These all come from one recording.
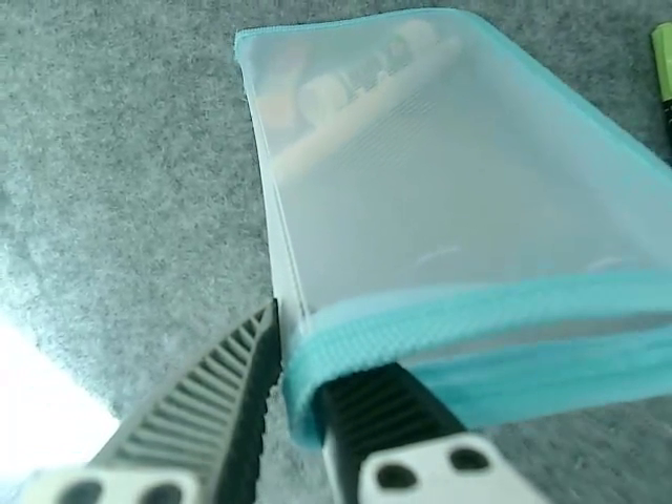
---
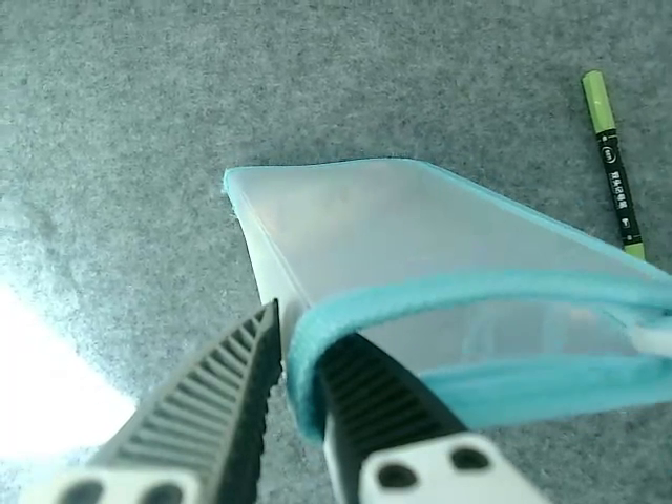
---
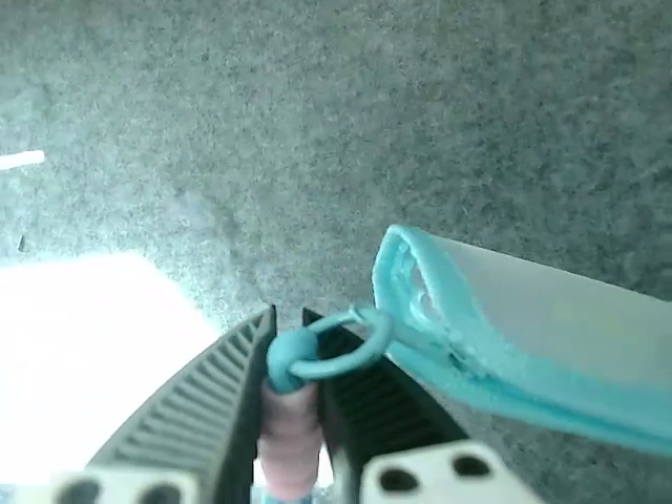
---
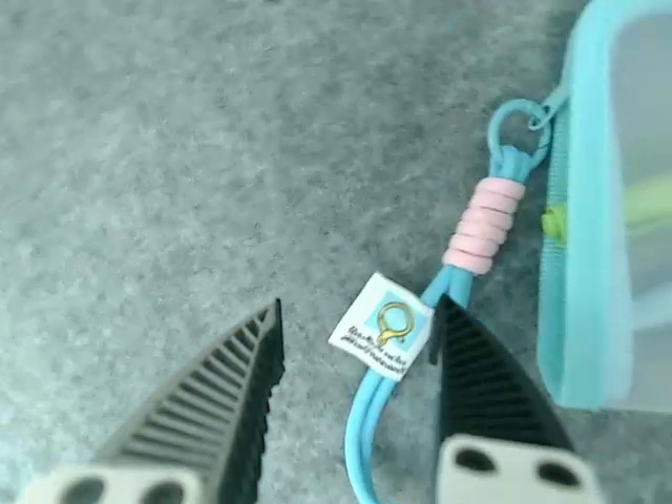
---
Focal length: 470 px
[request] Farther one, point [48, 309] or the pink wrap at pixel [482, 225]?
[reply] Point [48, 309]
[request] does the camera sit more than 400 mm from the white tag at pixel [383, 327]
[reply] No
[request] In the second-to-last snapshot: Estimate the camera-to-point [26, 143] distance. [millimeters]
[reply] 295 mm
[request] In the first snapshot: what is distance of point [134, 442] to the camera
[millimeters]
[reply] 83 mm
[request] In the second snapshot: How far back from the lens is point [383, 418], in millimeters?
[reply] 89 mm
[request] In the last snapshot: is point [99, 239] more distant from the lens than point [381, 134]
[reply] Yes
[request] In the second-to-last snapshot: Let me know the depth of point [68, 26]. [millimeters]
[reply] 290 mm
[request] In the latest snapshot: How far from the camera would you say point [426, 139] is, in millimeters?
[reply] 157 mm
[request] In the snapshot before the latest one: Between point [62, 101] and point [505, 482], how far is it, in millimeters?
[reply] 321 mm
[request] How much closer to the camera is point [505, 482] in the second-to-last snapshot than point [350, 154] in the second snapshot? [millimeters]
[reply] 237 mm
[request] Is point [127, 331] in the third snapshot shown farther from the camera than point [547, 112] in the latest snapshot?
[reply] Yes
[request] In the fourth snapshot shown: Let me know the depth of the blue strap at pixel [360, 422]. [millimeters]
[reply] 166 mm
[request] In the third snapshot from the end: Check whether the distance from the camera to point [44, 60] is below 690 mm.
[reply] Yes
